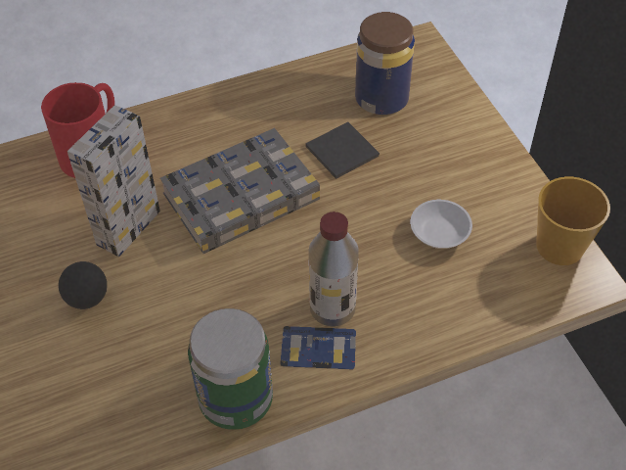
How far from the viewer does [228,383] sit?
0.965 metres

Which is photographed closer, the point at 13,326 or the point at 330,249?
the point at 330,249

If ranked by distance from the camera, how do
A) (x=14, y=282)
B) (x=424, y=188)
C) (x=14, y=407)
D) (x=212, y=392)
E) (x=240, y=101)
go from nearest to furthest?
(x=212, y=392) → (x=14, y=407) → (x=14, y=282) → (x=424, y=188) → (x=240, y=101)

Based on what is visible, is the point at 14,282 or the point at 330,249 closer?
the point at 330,249

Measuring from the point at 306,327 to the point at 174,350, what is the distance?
157mm

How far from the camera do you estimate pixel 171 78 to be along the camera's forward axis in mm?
2443

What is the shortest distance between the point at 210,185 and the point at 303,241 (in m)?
0.141

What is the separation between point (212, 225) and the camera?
1.187m

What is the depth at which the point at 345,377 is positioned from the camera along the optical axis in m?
1.089

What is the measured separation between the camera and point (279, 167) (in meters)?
1.244

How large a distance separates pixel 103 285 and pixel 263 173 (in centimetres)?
25.6

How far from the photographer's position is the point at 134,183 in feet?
3.783

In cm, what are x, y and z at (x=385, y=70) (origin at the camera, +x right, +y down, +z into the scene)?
(9.7, -21.9, 126.9)

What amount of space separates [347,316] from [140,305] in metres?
0.251

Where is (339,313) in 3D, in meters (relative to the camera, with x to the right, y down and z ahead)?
(0.031, 0.092, 1.111)

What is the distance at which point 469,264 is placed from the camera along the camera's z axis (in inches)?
46.63

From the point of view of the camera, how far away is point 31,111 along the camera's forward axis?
2.376 m

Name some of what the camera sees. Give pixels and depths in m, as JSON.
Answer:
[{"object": "book", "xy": [240, 190], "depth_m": 1.221}, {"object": "bowl", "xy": [441, 223], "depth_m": 1.219}]
